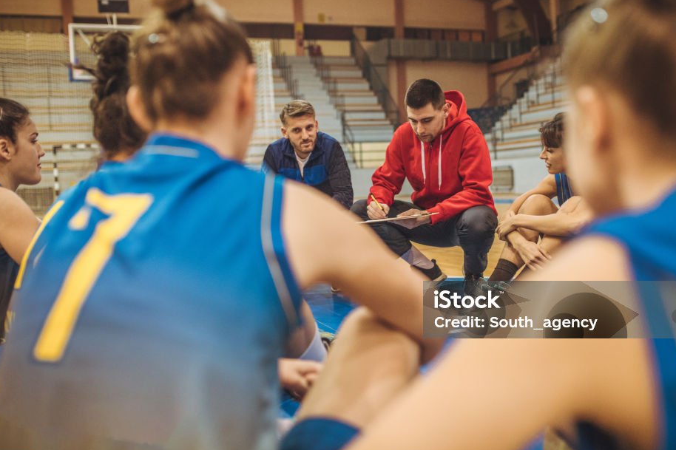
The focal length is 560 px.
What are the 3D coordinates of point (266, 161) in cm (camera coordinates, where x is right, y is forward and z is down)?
(-53, 421, -47)

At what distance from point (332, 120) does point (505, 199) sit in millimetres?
5786

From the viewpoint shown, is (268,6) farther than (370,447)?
Yes

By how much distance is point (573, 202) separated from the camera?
2.62 meters

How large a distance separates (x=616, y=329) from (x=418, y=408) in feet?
0.62

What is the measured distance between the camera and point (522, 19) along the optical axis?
687 inches

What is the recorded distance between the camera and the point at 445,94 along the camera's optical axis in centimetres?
354

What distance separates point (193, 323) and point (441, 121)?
2865 mm

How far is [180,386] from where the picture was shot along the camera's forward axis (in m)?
0.65

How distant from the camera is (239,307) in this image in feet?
2.19

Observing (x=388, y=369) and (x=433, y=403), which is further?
(x=388, y=369)

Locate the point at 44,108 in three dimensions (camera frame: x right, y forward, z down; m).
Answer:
(-5.60, 10.90, -2.23)

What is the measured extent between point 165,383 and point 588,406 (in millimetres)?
451

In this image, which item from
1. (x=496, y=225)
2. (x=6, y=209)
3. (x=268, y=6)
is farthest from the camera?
(x=268, y=6)

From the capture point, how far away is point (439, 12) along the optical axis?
17.4 meters

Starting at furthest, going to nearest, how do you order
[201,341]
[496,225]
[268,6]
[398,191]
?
[268,6], [398,191], [496,225], [201,341]

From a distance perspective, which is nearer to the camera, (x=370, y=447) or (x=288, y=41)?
(x=370, y=447)

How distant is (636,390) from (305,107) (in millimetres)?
3579

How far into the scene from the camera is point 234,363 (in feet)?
2.18

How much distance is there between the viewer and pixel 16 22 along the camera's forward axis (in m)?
14.0

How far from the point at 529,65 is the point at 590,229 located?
54.1 feet

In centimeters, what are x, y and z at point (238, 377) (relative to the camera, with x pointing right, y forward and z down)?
(-12, 67, 18)

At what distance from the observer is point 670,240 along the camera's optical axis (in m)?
0.44
